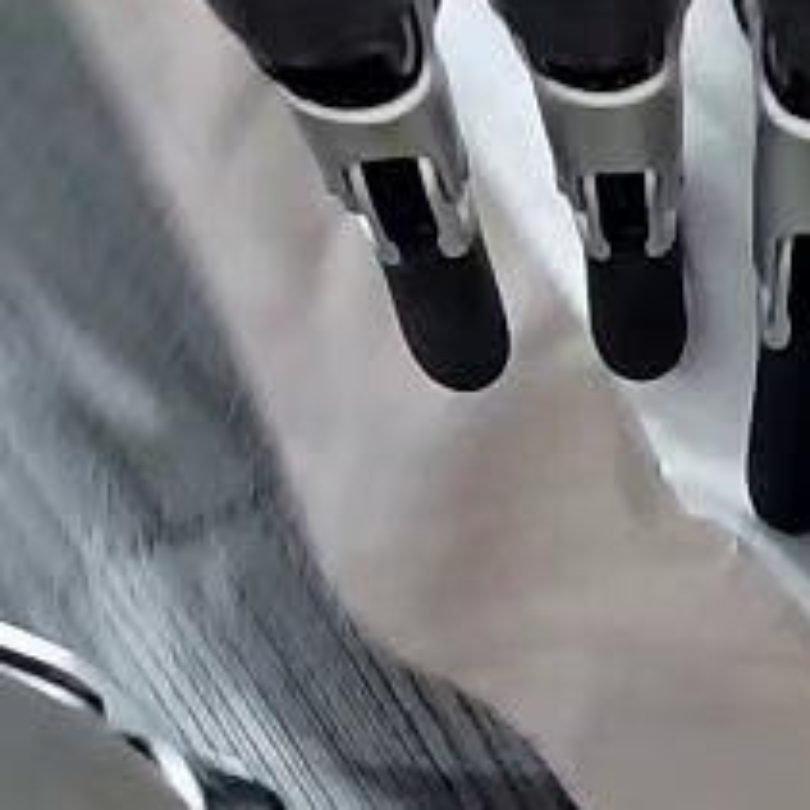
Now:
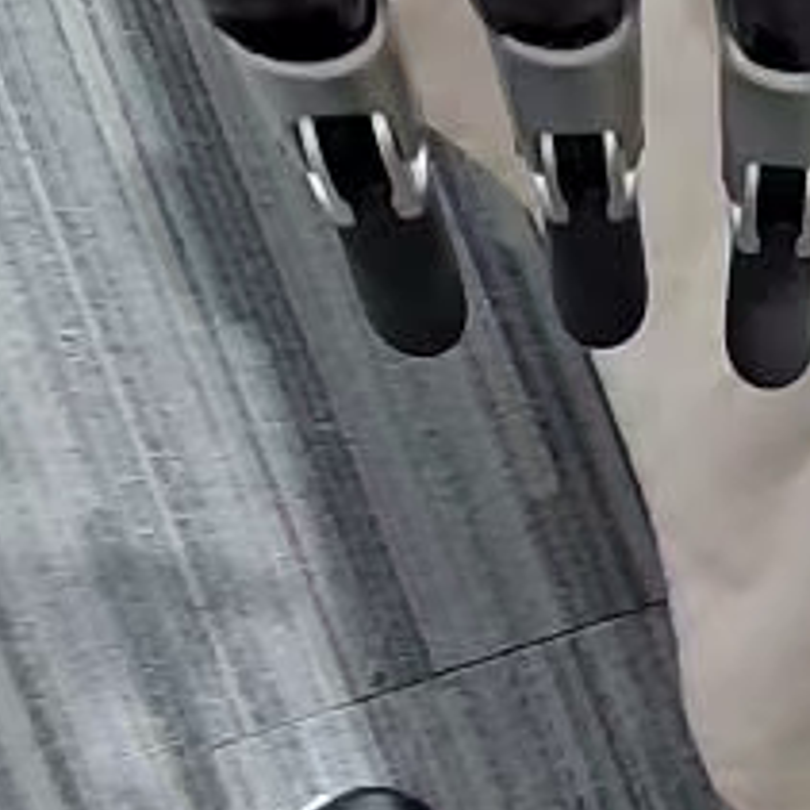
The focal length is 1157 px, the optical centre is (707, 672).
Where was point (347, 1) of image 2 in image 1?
on the gripper
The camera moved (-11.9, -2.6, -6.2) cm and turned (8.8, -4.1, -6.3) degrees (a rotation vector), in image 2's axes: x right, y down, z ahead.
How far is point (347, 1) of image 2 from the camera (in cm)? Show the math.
Same point in image 1: it moves with the camera, so can't triangulate
Estimated depth: about 11.6 cm
